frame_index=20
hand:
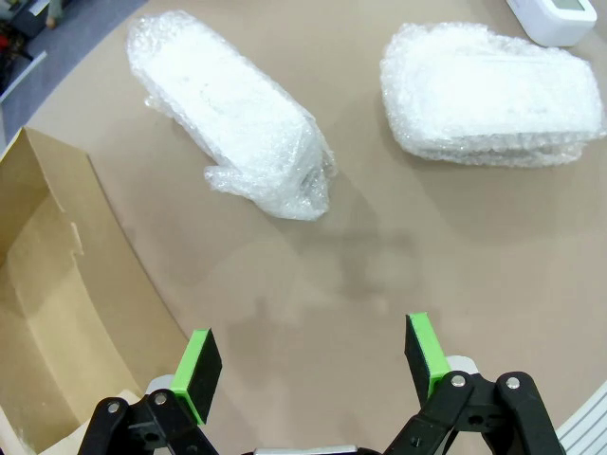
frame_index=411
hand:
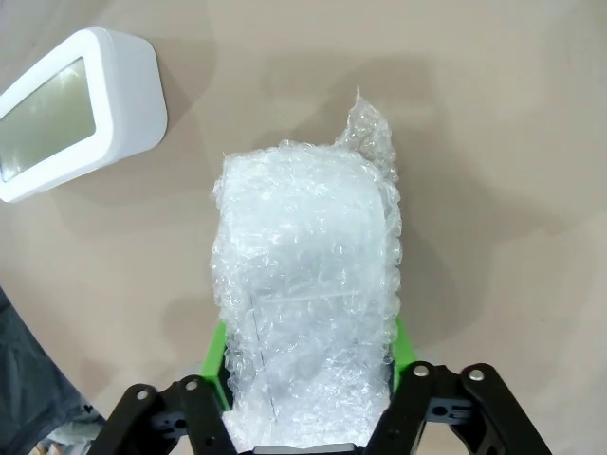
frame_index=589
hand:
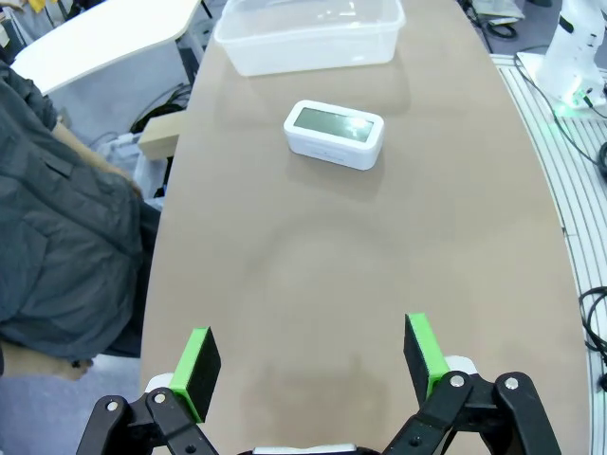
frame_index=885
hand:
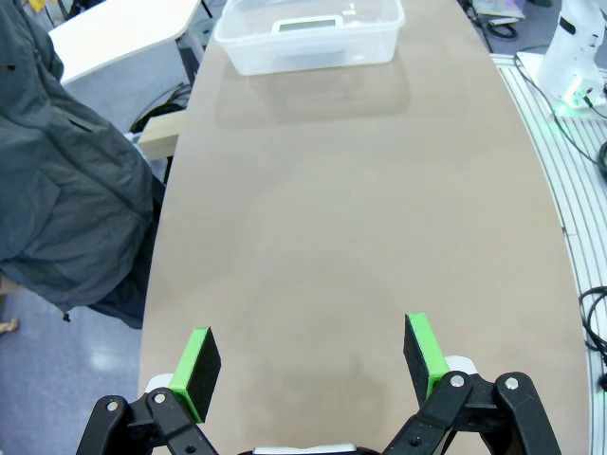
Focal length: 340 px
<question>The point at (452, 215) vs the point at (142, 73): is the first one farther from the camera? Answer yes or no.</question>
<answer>no</answer>
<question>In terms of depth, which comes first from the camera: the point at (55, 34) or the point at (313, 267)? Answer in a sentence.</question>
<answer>The point at (313, 267) sits closer.</answer>
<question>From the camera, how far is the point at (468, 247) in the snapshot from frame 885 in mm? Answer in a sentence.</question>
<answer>It's 413 mm away.</answer>
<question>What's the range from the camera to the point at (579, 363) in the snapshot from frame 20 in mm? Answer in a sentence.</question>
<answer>It's roughly 206 mm from the lens.</answer>
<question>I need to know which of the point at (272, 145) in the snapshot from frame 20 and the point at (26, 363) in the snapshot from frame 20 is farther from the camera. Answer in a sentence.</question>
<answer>The point at (26, 363) in the snapshot from frame 20, it's more distant.</answer>
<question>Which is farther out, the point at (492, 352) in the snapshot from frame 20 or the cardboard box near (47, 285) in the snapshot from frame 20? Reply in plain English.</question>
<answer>The cardboard box near (47, 285) in the snapshot from frame 20, I'd say.</answer>
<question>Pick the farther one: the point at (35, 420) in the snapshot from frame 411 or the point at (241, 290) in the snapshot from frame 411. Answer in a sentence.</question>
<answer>It's the point at (35, 420) in the snapshot from frame 411.</answer>
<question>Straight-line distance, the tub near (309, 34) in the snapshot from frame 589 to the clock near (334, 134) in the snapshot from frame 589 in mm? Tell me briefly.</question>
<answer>190 mm or so.</answer>
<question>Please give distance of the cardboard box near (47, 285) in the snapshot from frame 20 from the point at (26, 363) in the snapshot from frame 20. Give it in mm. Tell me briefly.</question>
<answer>Roughly 89 mm.</answer>
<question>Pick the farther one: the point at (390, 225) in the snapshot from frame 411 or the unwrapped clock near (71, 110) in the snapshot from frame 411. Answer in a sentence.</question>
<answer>The unwrapped clock near (71, 110) in the snapshot from frame 411 lies farther out.</answer>
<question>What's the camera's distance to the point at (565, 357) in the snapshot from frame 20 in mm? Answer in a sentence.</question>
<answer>The point at (565, 357) in the snapshot from frame 20 sits about 210 mm away.</answer>
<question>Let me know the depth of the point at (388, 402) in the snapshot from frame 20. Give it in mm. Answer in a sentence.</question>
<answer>I'd say 231 mm.</answer>
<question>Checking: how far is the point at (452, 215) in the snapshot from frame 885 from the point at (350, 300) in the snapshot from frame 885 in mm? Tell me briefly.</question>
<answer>179 mm or so.</answer>
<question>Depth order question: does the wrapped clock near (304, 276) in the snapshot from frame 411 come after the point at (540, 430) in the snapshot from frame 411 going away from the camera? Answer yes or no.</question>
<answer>no</answer>
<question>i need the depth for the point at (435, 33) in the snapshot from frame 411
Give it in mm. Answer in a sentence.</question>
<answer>The depth is 136 mm.</answer>
